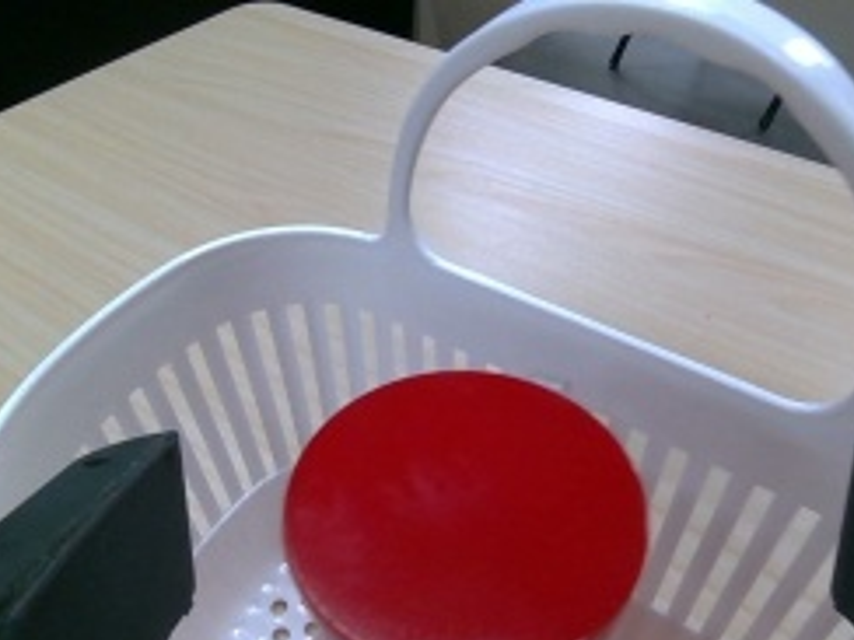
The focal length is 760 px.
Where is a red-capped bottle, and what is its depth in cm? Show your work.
Pixel: (467, 498)
Opposite edges: (309, 605), (624, 605)
Span in pixels = 624 - 309 = 315 px
Physical span ≈ 3.4 cm
Depth = focal length * physical span / span in pixels = 760 * 3.4 / 315 = 8.2 cm
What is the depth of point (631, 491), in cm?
9.1
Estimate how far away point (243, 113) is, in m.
0.398
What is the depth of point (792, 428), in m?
0.124
